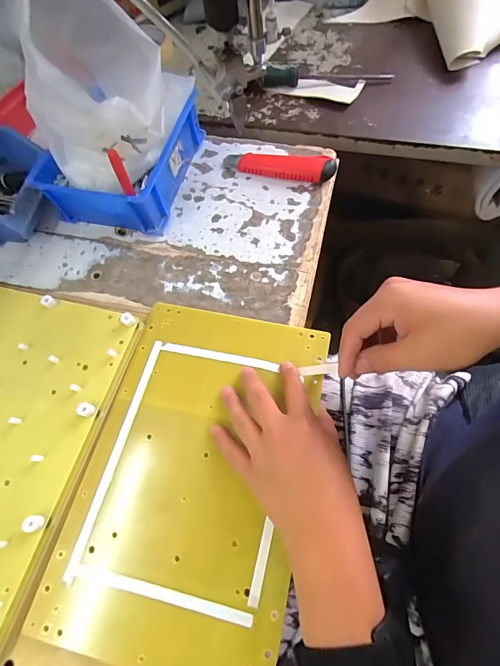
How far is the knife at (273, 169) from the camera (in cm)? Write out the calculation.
Edge pixels: (223, 165), (337, 169)
Real size across the view ≈ 14.9 cm
Size in pixels = sqrt((337 - 223)^2 + (169 - 165)^2) = 114 px
Focal length ≈ 360 px
Depth = focal length * real size / size in pixels = 360 * 14.9 / 114 = 47.1 cm
